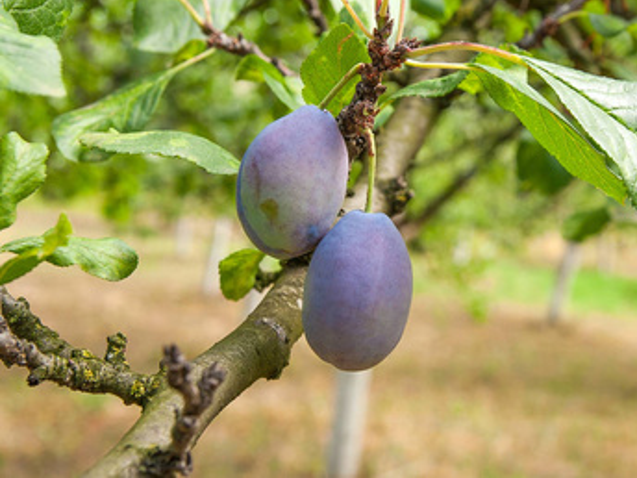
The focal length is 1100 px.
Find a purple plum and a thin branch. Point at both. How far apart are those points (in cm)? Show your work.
Purple plum: at (358, 291), depth: about 31.4 cm
Thin branch: at (241, 47), depth: about 42.9 cm
Offset in the image plane: about 10.0 cm
Depth offset = 42.9 - 31.4 = 11.5 cm
Straight-line distance = sqrt(offset in the image plane^2 + depth offset^2) = sqrt(10.0^2 + 11.5^2) = 15.2 cm
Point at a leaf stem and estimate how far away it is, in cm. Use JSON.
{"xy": [465, 49], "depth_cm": 32.7}
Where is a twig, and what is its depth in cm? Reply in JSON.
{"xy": [371, 88], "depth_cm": 32.6}
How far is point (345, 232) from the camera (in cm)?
31.7
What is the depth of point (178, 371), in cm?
25.9
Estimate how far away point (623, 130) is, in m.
0.313
